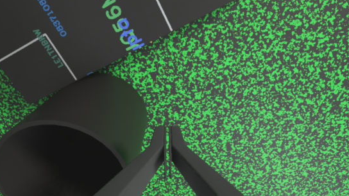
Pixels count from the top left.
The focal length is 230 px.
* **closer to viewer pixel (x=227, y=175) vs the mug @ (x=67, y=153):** the mug @ (x=67, y=153)
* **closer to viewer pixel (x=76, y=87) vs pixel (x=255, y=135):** pixel (x=76, y=87)
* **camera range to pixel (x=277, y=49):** 203 mm
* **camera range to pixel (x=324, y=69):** 210 mm
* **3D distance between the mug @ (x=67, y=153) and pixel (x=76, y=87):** 78 mm
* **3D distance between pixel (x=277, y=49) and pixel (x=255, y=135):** 88 mm
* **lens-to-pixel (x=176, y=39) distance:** 200 mm
